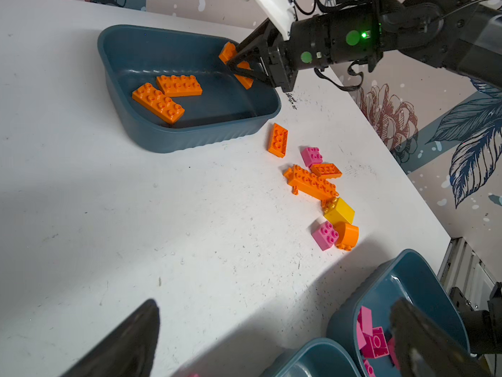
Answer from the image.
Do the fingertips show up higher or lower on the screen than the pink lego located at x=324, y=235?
Lower
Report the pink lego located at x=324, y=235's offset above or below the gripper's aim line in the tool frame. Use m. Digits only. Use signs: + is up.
-0.171
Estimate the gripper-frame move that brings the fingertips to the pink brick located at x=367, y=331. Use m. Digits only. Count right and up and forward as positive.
[+0.128, -0.237, +0.137]
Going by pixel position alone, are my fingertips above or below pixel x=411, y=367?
Above
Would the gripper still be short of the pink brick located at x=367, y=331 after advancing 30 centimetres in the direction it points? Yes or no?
No
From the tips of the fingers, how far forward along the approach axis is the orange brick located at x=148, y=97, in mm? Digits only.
285
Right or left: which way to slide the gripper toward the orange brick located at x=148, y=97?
left
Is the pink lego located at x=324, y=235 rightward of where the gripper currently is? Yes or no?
Yes
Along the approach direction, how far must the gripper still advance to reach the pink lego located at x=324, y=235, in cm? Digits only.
24.0
